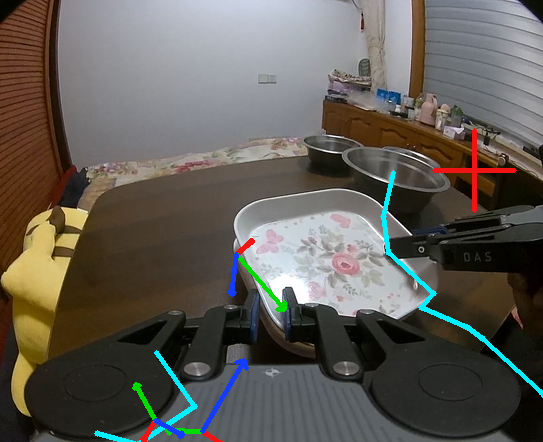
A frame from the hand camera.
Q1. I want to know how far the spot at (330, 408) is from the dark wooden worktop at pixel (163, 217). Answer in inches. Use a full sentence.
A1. From the spot at (330, 408) to the dark wooden worktop at pixel (163, 217) it is 12.3 inches.

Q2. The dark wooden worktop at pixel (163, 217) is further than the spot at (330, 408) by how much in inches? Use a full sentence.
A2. Measured from the camera, the dark wooden worktop at pixel (163, 217) sits behind the spot at (330, 408) by 10.4 inches.

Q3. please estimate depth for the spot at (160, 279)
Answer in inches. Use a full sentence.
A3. From the viewpoint of this photo, the spot at (160, 279) is 8.8 inches away.

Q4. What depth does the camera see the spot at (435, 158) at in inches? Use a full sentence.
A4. The camera is separated from the spot at (435, 158) by 48.2 inches.

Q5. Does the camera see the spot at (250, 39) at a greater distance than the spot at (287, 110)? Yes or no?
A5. No

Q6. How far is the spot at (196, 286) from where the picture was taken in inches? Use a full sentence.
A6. The spot at (196, 286) is at a depth of 8.7 inches.

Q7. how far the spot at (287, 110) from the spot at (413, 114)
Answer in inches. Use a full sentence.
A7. The 3D distance between the spot at (287, 110) and the spot at (413, 114) comes to 44.1 inches.

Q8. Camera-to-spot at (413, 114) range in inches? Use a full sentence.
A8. Along the camera's viewing axis, the spot at (413, 114) is 60.4 inches out.

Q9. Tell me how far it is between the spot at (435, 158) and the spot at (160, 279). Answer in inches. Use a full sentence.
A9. A string stretched from the spot at (435, 158) to the spot at (160, 279) would measure 60.5 inches.

